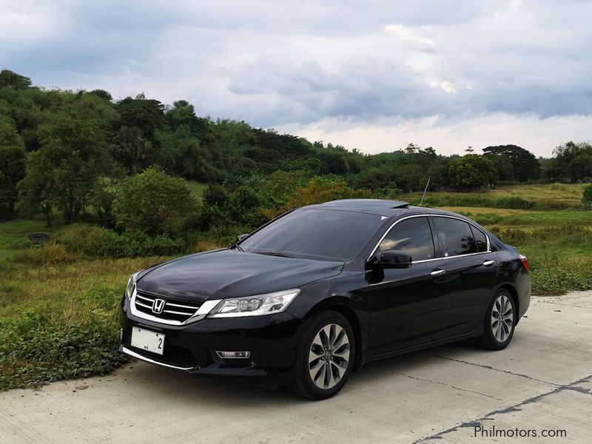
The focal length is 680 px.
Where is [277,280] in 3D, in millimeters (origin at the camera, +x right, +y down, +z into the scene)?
(-143, 459, 5391)

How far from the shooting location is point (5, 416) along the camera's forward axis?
493 centimetres

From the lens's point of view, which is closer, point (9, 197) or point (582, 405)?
point (582, 405)

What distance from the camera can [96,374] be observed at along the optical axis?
19.7 ft

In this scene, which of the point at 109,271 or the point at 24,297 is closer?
the point at 24,297

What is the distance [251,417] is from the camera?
197 inches

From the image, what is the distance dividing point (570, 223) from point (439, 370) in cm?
5571

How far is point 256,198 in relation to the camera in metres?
63.0

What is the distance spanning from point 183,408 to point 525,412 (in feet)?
8.63

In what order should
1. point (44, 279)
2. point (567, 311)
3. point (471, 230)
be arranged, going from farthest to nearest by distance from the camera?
point (44, 279) → point (567, 311) → point (471, 230)

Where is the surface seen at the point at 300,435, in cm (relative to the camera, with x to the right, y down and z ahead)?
(3, 146, 467)

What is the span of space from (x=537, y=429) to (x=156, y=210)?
56.2 m

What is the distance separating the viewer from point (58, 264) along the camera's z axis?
170ft

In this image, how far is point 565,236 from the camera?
40.0 meters

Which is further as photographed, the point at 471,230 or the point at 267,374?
the point at 471,230

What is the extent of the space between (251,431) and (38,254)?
2090 inches

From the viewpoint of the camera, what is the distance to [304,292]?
534 centimetres

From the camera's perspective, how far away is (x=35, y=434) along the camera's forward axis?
4.61 m

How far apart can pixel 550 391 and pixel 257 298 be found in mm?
2728

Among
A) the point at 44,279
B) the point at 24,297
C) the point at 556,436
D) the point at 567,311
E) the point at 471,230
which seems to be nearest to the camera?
the point at 556,436

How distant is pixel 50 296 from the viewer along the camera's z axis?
18453mm

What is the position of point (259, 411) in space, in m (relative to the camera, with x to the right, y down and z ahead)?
(-0.28, 1.43, 5.13)

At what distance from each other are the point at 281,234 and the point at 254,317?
1.78 m
